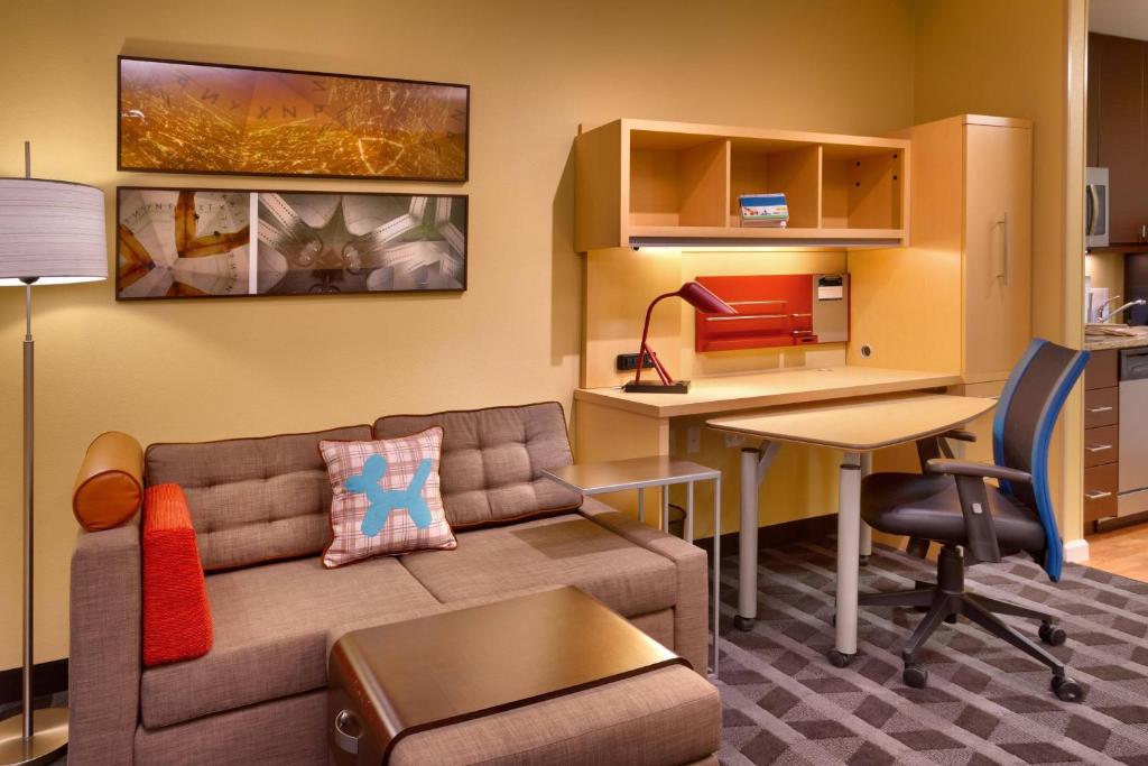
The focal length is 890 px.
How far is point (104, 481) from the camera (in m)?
2.094
